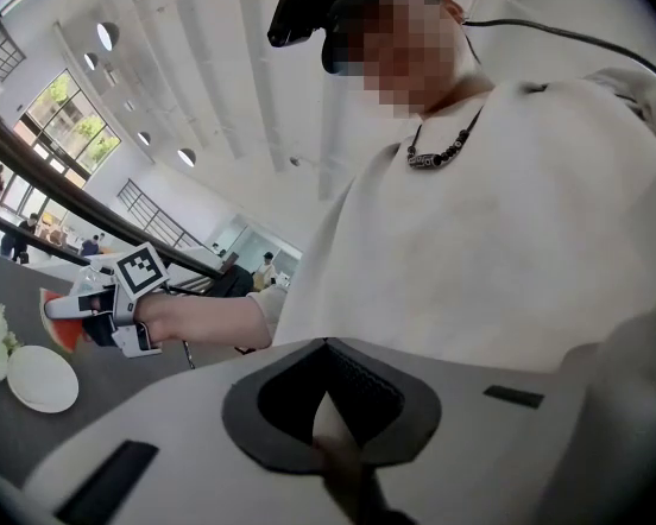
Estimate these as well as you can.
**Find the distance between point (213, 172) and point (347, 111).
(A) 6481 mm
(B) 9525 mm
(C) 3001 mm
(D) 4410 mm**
D

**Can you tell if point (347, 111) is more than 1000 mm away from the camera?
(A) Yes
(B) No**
A

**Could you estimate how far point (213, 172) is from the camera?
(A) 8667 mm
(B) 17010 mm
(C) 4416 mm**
C

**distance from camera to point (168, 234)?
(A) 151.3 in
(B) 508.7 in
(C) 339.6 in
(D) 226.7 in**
A

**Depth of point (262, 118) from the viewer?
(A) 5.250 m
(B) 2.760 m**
B

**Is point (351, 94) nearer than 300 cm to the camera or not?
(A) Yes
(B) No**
A

